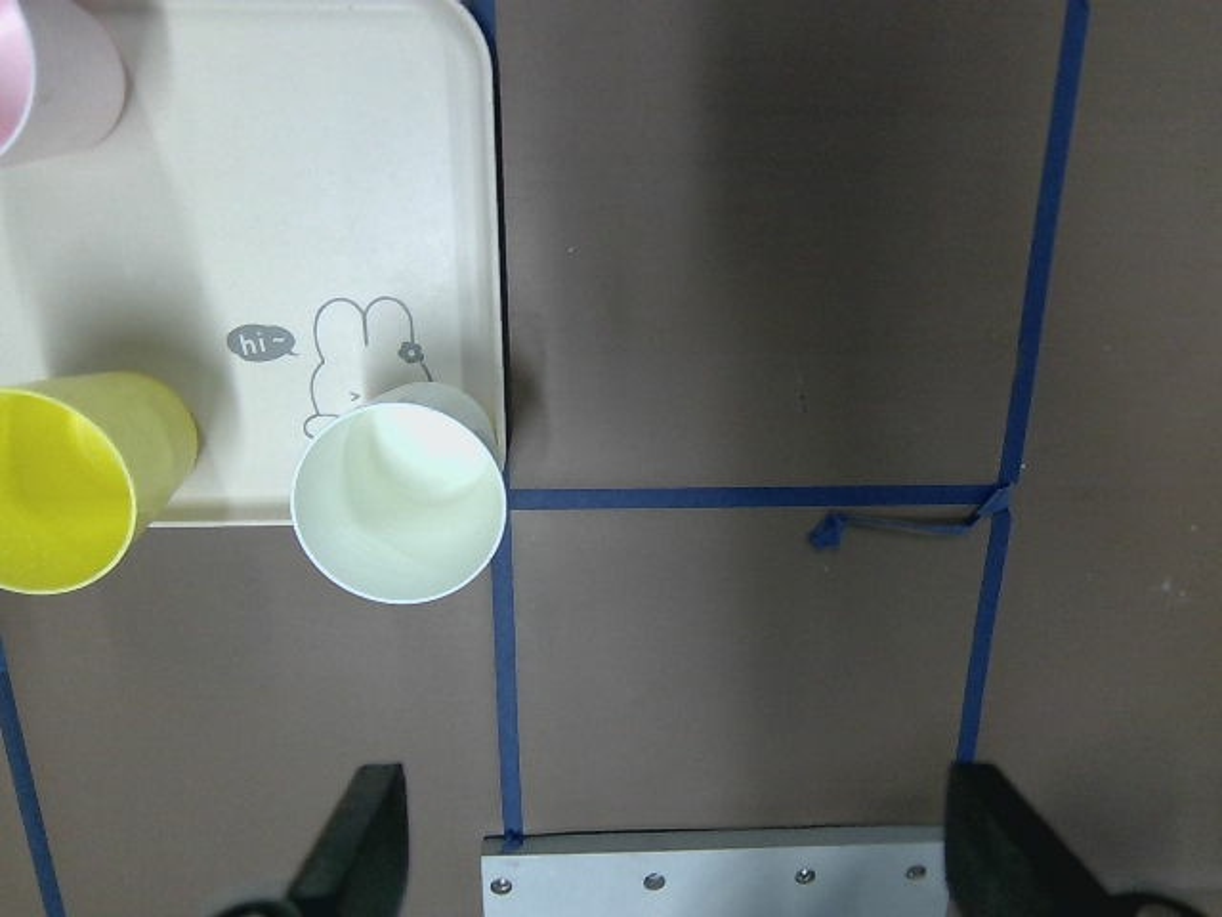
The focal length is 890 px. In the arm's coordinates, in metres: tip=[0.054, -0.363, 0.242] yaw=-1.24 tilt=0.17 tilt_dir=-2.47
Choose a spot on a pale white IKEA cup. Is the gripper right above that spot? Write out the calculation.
Pale white IKEA cup: pixel (401, 505)
Where the gripper would land: (614, 441)
Error right in the image ≈ -0.096 m
Error up in the image ≈ -0.023 m
Image right, in the arm's axes = (cos(yaw), sin(yaw)) = (cos(-1.24), sin(-1.24)) = (0.325, -0.946)
Image up, in the arm's axes = (-sin(yaw), cos(yaw)) = (0.946, 0.325)
Move = error right × image right + error up × image up = -0.096 × (0.325, -0.946) + (-0.023) × (0.946, 0.325) = (-0.053, 0.083) m
Target = tip + move = (0.054, -0.363) + (-0.053, 0.083) = (0.001, -0.280) m
Length of the move = √((-0.053)² + 0.083²) = 0.098 m
Lined up (within 0.02 m)? 0.098 ≥ 0.02, so no
